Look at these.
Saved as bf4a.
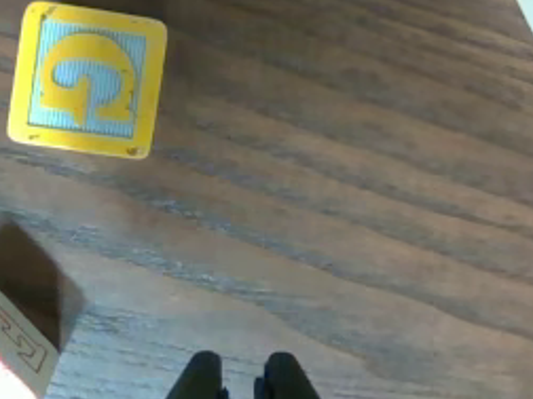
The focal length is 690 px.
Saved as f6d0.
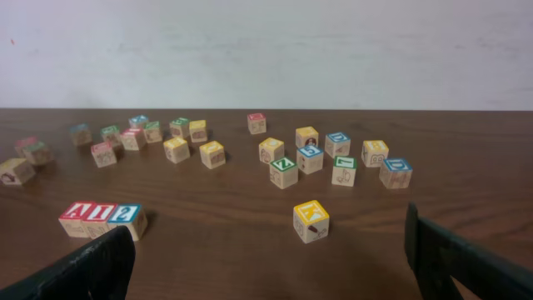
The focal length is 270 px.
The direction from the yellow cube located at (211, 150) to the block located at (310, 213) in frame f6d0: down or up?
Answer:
down
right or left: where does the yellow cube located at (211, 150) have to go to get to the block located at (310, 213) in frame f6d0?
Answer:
right
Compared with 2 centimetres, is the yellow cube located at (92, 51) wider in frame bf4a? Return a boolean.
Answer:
true
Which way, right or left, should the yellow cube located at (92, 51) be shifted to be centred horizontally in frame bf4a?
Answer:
right
